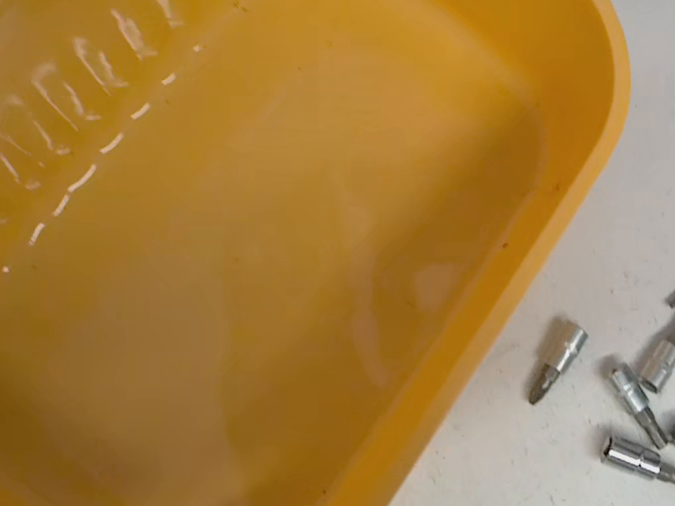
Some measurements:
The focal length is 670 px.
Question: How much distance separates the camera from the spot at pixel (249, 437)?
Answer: 25.0cm.

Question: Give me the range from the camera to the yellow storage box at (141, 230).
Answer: 26.9cm.

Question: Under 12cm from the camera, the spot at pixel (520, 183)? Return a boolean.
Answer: False

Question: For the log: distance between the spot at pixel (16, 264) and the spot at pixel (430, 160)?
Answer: 15.0cm.

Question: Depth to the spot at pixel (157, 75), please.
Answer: 28.0cm.

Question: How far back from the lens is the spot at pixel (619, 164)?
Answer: 26.6cm.

